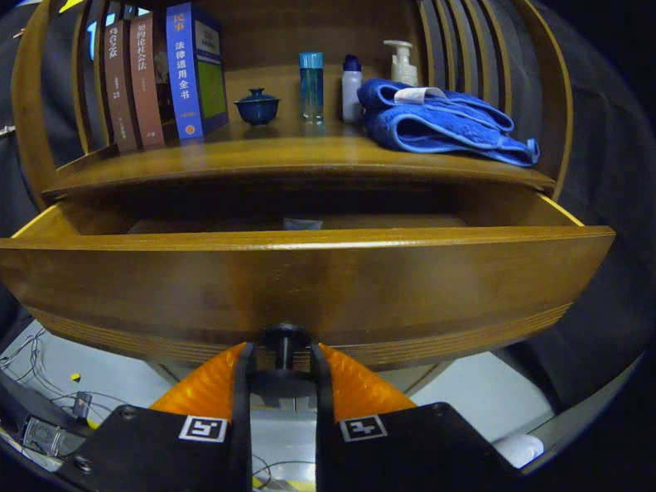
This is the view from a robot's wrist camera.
How far from the camera would you say the spot at (x=392, y=166) is? Roughly is fine.
178 millimeters

distance the spot at (x=352, y=291) and the spot at (x=366, y=396)
Roughly is fine.
56 millimeters

which is nearer, the spot at (x=224, y=128) or the spot at (x=498, y=167)
the spot at (x=498, y=167)

Report the depth value at the spot at (x=366, y=396). Roughly is fine.
88 millimeters

